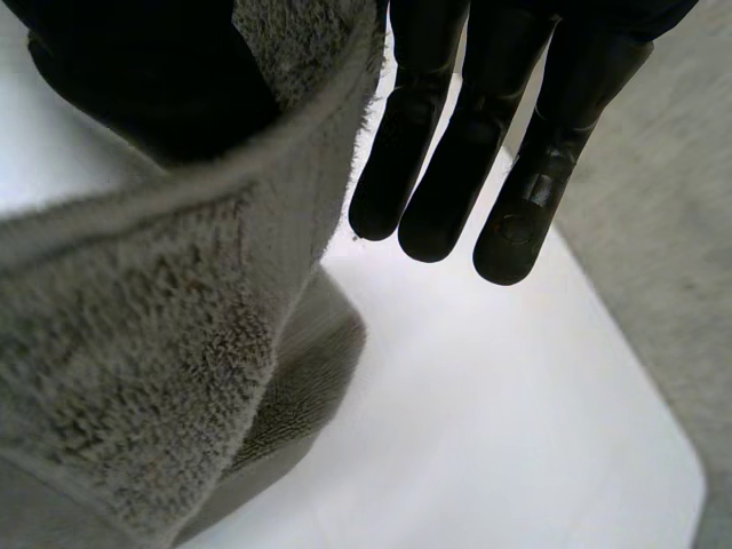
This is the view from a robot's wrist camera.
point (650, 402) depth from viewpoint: 23.5 in
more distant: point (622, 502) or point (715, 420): Point (715, 420)
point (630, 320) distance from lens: 24.9 in
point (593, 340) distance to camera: 23.0 in
